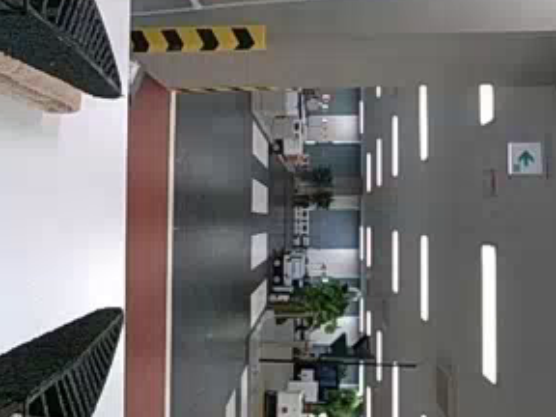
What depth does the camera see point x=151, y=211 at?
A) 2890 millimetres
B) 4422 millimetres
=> A)
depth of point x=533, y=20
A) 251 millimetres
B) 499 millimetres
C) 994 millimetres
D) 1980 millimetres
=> D)
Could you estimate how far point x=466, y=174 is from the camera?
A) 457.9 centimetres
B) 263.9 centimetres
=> A)
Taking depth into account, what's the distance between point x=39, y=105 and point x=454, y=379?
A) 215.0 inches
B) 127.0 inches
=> A)
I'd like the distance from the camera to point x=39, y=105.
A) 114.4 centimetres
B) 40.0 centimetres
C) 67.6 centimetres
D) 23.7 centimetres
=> B)
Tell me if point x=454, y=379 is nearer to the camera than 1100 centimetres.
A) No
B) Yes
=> B)
